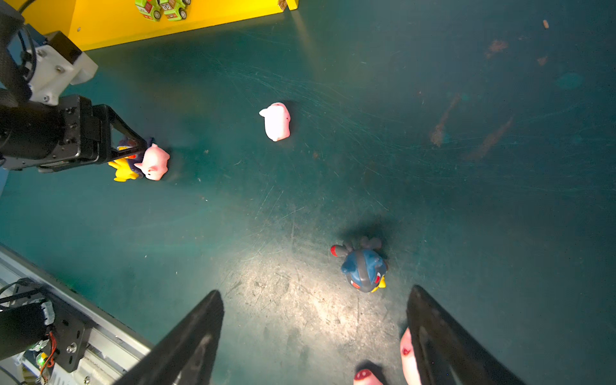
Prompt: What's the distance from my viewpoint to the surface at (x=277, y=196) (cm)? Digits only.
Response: 27.6

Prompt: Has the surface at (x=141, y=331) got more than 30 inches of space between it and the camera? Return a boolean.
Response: false

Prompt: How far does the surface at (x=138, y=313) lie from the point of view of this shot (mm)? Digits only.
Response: 314

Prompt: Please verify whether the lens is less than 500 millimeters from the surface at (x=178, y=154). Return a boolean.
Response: true

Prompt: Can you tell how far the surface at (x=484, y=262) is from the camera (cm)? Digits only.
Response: 20.6

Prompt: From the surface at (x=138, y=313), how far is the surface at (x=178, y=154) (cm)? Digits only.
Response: 22.4

